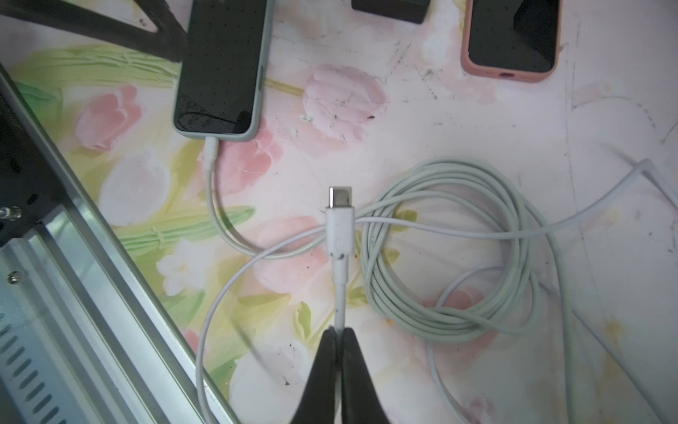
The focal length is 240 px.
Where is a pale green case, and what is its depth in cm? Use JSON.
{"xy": [221, 66], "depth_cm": 21.2}
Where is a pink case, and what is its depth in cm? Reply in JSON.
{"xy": [506, 71], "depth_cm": 19.9}
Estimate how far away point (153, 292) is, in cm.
20.0
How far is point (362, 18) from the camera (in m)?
0.221
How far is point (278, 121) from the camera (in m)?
0.213
